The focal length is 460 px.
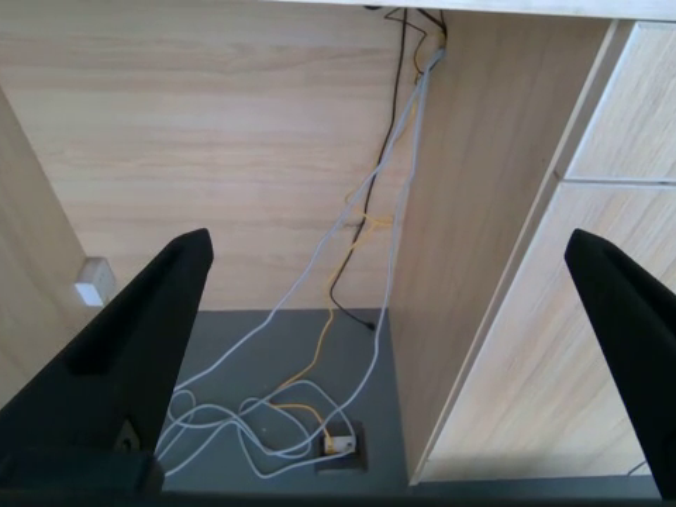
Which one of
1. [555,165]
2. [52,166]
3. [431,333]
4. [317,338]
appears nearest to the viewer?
[555,165]

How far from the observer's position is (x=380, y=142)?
941mm

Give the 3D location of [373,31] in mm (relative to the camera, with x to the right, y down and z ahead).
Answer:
(61, -365, 797)

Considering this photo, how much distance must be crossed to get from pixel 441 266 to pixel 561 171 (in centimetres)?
37.8

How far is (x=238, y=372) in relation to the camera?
3.862 feet

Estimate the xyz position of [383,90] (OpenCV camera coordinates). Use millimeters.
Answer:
(84, -291, 866)

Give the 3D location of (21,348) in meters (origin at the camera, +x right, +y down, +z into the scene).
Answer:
(-0.592, 0.180, 0.928)

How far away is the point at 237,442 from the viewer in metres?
1.071

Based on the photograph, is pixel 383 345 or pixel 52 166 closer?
pixel 52 166

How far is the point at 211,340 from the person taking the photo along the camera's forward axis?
4.056 feet

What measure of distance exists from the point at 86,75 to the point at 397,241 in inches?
27.25

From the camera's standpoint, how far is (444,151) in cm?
74.9

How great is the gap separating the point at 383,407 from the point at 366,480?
16.5cm

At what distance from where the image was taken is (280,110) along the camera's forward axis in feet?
2.944

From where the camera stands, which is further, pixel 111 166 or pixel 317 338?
pixel 317 338

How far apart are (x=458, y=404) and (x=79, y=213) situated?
881 millimetres

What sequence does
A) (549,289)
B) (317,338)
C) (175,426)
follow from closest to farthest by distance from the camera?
(549,289) < (175,426) < (317,338)

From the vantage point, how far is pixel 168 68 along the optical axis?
2.765ft

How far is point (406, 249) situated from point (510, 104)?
562 mm

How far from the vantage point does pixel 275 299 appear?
1.274m

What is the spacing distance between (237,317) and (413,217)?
573 millimetres

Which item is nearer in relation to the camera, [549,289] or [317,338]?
[549,289]

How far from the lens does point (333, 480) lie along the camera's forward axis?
40.17 inches
